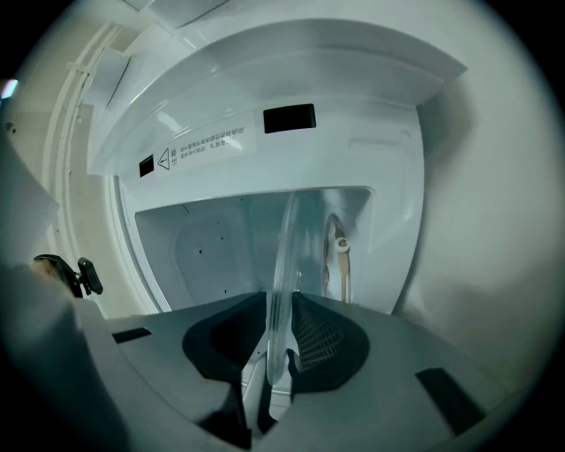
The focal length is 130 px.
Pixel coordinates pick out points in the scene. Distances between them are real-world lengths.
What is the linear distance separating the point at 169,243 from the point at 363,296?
19.5cm

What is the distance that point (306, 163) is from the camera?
54 millimetres

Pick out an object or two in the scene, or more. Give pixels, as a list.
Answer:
- plate (284,251)

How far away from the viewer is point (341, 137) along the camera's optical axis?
47 millimetres

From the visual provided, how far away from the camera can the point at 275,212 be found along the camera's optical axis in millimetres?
317

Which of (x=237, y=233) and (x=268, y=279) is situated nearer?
(x=237, y=233)

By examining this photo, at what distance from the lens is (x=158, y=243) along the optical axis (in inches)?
4.36

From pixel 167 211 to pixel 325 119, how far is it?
0.545ft

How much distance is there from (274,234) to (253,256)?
0.288 ft

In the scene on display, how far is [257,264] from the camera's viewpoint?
36.2 cm

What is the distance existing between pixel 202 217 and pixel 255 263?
0.682 ft

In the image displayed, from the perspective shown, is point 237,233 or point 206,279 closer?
point 206,279

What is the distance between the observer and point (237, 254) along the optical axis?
30.2 cm

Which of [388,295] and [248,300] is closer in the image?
[388,295]

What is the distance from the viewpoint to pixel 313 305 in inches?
3.09

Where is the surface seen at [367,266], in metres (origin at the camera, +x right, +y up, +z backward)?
(0.046, -0.021, -0.062)

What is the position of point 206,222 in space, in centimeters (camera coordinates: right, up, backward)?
(-12.7, 0.9, -20.8)

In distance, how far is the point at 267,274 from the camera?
367mm
